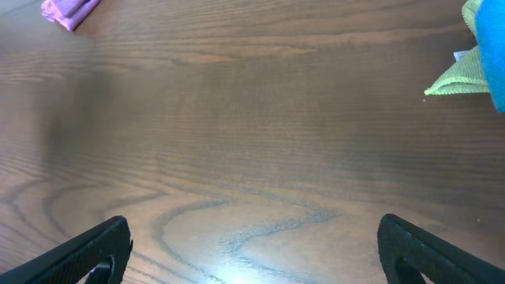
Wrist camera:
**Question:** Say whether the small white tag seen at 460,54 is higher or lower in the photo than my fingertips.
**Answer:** Higher.

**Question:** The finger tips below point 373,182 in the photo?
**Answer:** Yes.

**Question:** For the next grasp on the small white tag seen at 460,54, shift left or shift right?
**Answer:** Right.

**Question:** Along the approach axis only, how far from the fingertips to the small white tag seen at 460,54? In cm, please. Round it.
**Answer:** 18 centimetres.

